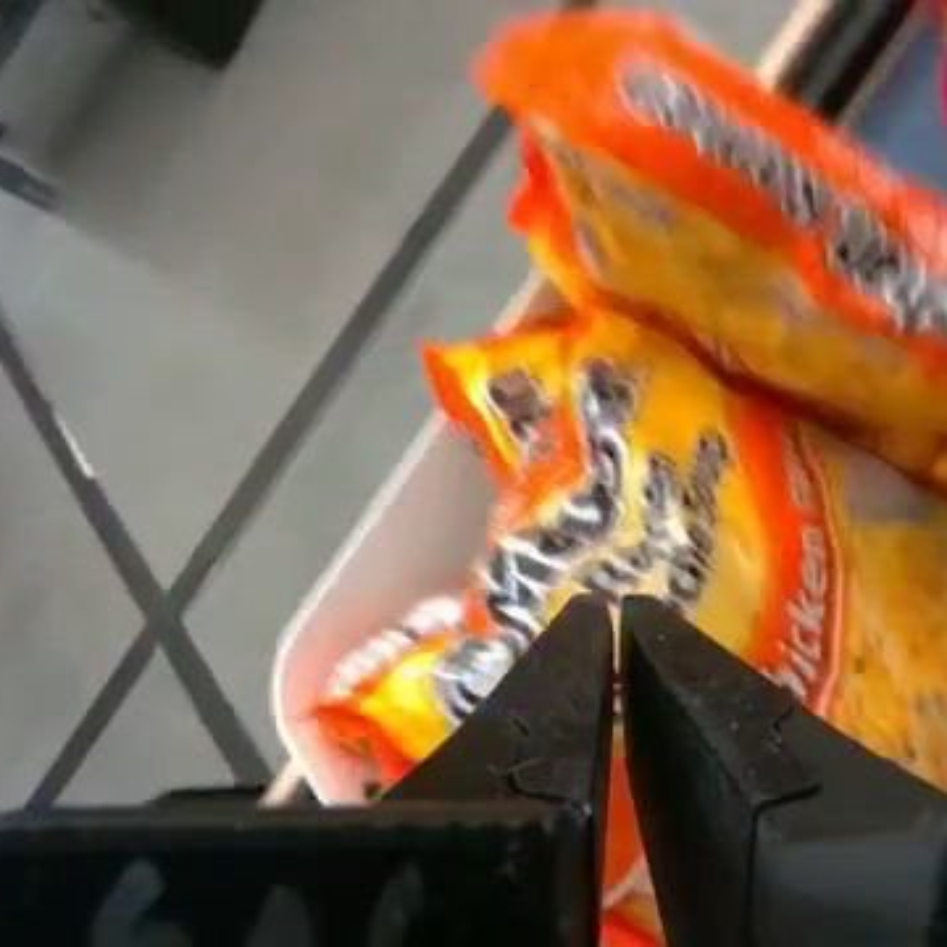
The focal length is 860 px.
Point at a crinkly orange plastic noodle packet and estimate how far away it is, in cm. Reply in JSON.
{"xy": [706, 211], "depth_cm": 12.5}
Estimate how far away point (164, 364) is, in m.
1.962
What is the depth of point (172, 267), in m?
2.041
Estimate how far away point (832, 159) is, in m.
0.126
